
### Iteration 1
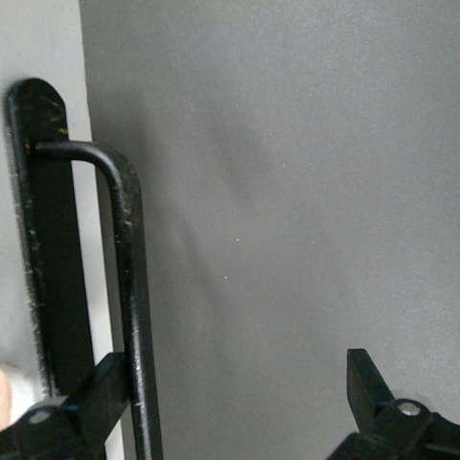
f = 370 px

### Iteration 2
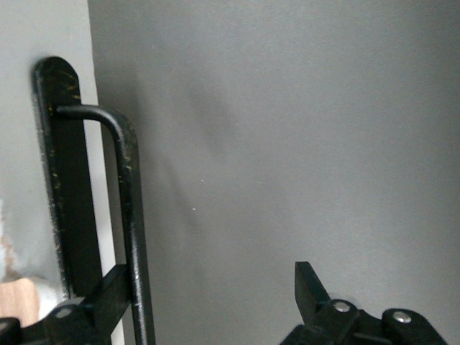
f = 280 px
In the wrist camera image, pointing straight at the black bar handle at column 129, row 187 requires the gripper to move up.
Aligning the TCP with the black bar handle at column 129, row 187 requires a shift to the left.
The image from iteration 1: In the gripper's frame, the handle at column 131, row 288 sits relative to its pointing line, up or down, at 0.046 metres up.
